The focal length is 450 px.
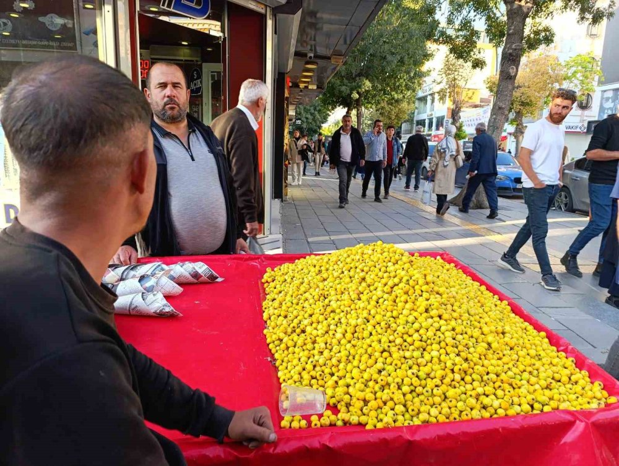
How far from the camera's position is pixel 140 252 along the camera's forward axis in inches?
129

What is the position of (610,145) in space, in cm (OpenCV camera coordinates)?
(356, -103, 536)

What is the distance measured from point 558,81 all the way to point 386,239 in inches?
1143

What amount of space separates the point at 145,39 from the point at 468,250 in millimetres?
6156

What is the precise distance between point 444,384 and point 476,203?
991 centimetres

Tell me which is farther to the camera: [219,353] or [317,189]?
[317,189]

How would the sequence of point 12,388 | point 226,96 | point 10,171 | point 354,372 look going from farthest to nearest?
point 226,96
point 10,171
point 354,372
point 12,388

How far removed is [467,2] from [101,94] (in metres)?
14.5

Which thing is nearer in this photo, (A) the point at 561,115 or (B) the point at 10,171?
(B) the point at 10,171

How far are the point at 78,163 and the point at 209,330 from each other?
1418 mm

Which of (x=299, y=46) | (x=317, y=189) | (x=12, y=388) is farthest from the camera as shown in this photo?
(x=317, y=189)

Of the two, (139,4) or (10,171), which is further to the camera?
(139,4)

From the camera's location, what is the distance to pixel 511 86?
34.8ft

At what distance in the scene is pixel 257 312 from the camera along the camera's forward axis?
7.54 feet

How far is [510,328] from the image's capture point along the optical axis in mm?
2117

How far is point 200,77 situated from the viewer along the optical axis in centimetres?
752

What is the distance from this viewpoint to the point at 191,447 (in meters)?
1.30

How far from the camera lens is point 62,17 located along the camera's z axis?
3783 millimetres

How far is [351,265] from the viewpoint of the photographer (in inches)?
103

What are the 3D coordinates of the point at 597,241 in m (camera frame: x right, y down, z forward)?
(4.94, 0.15, 7.76)

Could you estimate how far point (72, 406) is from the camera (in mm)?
633

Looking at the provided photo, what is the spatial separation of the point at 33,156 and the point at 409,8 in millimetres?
20883

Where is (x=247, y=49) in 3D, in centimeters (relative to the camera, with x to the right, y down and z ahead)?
(-83, -244, 600)
